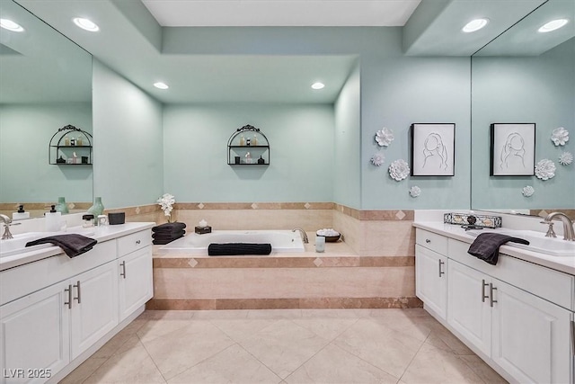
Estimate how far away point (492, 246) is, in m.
1.518
